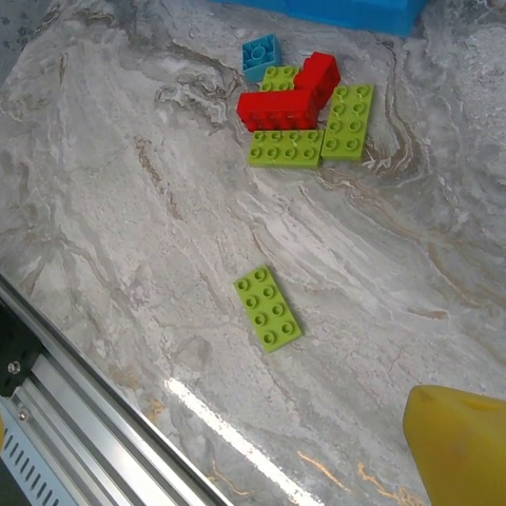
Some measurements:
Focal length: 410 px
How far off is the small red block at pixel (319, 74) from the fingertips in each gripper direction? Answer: Head 9.8 cm right, 6.2 cm up and 29.2 cm forward.
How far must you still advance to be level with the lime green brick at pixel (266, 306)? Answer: I'd say 20.7 cm.
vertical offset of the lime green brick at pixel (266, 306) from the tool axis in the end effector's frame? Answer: The up/down offset of the lime green brick at pixel (266, 306) from the tool axis, in gripper coordinates, is 10.5 cm down.
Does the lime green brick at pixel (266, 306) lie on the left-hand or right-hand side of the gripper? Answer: Confirmed: right.
